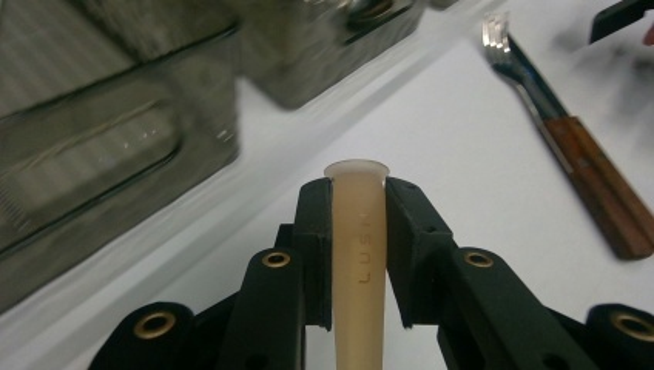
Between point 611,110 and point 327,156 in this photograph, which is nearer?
point 327,156

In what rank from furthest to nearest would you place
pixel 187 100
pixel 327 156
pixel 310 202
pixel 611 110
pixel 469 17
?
pixel 469 17 → pixel 611 110 → pixel 327 156 → pixel 187 100 → pixel 310 202

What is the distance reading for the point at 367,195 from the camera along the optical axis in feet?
0.316

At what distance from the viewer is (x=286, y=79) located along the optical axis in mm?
181

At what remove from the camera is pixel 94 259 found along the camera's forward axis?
14.0cm

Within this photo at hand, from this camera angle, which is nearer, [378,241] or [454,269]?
[454,269]

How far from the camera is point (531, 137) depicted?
8.88 inches

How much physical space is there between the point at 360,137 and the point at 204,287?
0.118 meters

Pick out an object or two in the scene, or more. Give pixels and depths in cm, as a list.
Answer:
- beige plastic handle (358, 255): 8.8 cm

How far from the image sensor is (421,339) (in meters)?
0.144

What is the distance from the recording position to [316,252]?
0.249ft

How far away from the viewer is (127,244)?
0.479ft

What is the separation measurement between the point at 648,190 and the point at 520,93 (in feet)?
0.335

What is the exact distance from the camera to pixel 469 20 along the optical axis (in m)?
0.298

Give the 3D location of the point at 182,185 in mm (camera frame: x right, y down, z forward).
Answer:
(-67, 1, 156)

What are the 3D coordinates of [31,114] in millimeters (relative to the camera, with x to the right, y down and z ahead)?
(-75, -18, 85)

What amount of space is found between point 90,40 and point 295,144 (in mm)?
144

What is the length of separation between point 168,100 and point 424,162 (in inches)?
5.57
